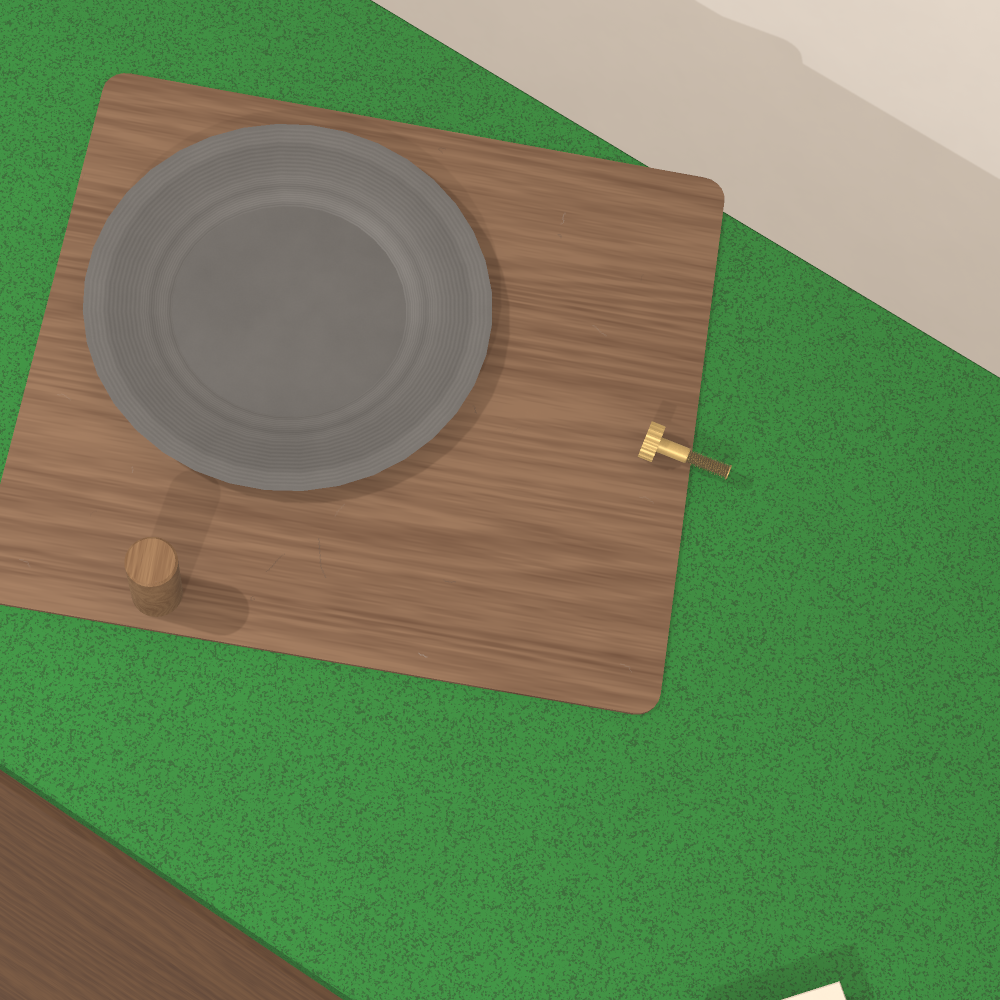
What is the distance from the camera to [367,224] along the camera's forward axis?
4.485ft

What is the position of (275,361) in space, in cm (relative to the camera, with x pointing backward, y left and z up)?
(-132.8, 14.0, 8.7)

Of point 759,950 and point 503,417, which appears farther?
point 503,417

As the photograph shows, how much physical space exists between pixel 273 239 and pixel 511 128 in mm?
180

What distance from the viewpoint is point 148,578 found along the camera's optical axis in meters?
1.21

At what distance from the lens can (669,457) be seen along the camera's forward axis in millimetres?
1334

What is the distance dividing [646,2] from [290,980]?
0.92 metres

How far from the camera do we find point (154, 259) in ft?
4.40

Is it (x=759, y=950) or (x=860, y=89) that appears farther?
(x=860, y=89)

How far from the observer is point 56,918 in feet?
6.35

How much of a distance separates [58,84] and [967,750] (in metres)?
0.72

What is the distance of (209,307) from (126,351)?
2.42 inches

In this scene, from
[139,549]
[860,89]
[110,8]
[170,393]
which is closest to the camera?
[139,549]

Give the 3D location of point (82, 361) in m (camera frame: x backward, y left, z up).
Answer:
(-1.321, 0.260, 0.086)

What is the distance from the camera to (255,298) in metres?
1.34

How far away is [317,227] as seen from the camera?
1.36 meters

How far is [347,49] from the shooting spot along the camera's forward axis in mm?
1422

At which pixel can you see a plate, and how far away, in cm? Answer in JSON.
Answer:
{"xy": [287, 307], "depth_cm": 134.2}
